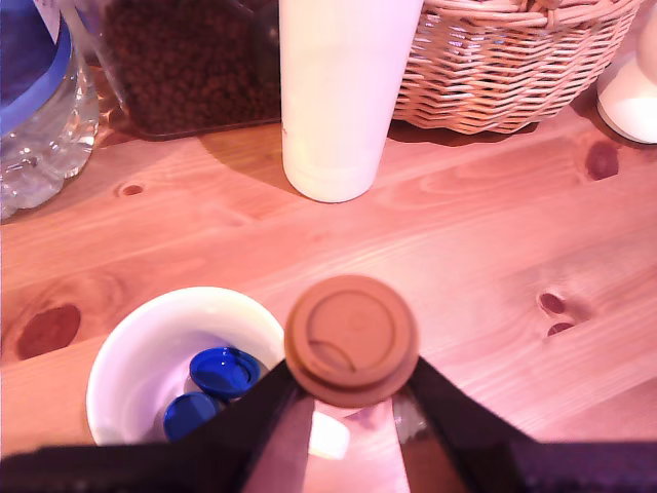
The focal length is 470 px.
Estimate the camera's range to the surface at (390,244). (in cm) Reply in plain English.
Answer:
Relative to the camera, the surface at (390,244) sits at a depth of 32.3cm.
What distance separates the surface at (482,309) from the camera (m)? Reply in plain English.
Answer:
The surface at (482,309) lies at roughly 0.305m from the camera.
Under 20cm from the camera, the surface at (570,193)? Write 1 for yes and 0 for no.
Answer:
0
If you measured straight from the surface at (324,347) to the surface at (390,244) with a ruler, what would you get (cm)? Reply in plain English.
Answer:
The distance from the surface at (324,347) to the surface at (390,244) is 23.6cm.
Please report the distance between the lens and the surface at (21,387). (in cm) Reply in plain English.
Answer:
The distance from the camera to the surface at (21,387) is 26.3cm.
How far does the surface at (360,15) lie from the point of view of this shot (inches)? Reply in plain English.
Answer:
The distance between the lens and the surface at (360,15) is 8.0in.
